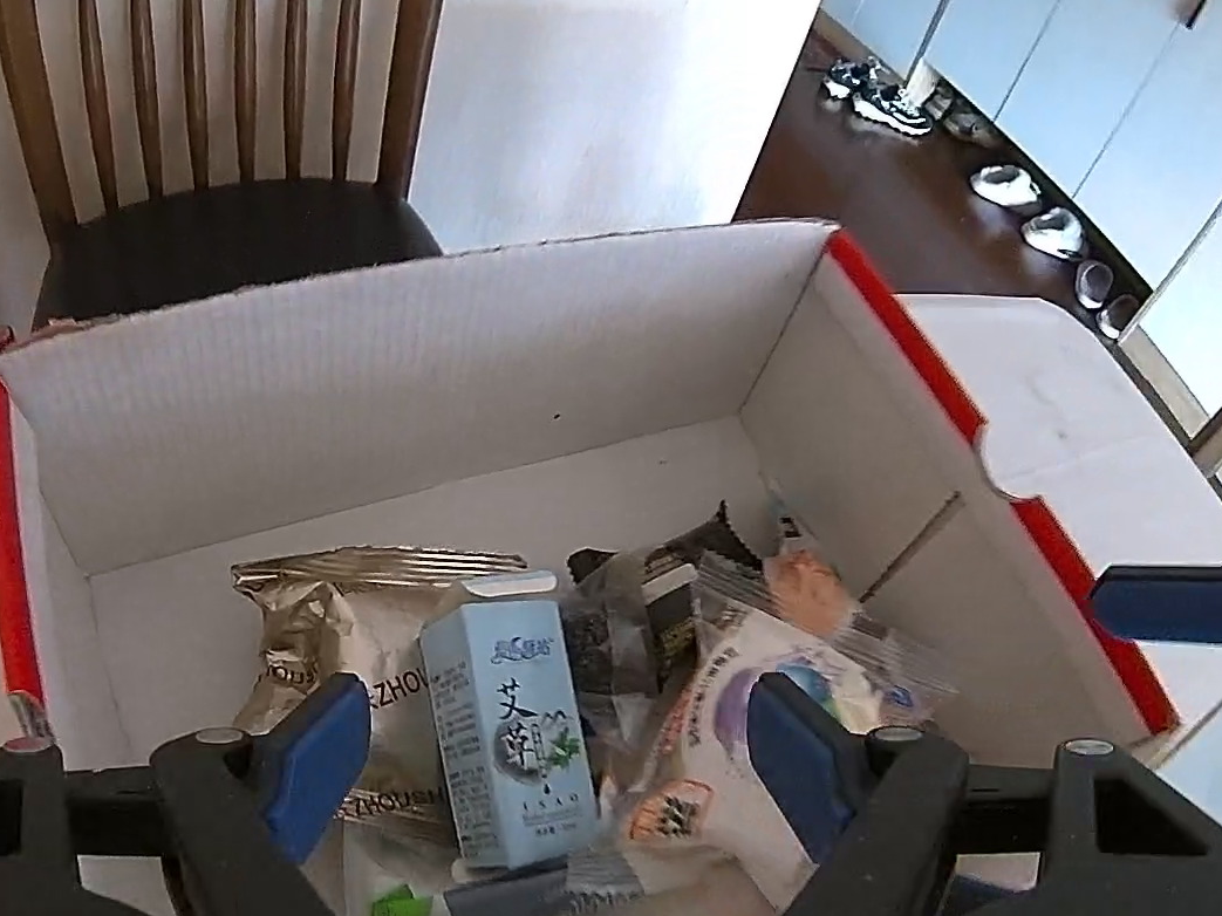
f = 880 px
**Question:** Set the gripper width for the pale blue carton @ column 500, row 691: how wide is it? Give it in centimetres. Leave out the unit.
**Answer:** 4

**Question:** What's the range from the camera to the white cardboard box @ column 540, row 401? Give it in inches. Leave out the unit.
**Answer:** 12

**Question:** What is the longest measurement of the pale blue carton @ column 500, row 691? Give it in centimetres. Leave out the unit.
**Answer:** 7

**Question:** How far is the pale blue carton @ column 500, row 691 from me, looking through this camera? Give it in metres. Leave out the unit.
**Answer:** 0.22

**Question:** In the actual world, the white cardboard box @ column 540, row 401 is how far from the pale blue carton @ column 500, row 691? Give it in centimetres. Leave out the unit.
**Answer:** 12

